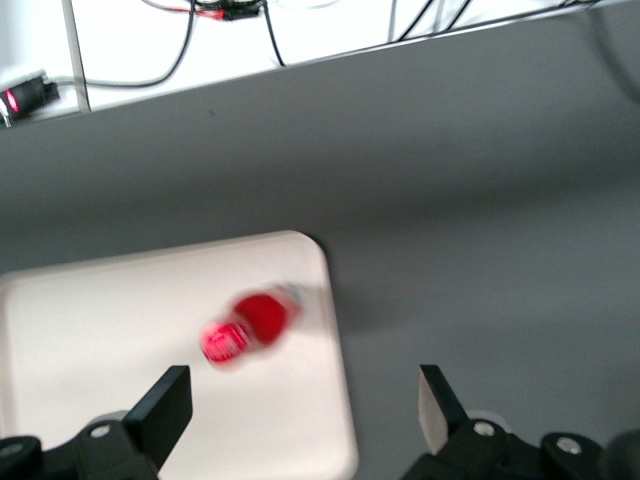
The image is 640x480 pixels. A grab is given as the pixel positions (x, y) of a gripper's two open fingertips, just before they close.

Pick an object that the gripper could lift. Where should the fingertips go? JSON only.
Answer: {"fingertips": [[222, 304], [247, 369]]}

